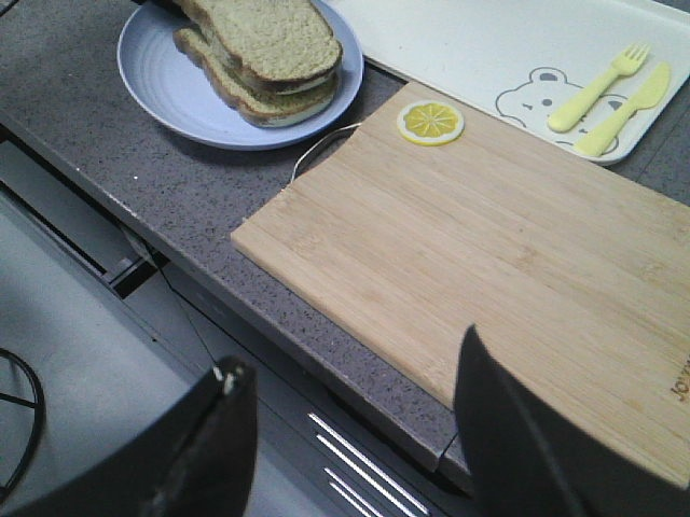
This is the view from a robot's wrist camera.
the lemon at pixel (429,123) est. width	0.058 metres.
the lemon at pixel (429,123) depth estimate	0.467 metres.
distance from camera to the bread at pixel (262,108)	0.477 metres.
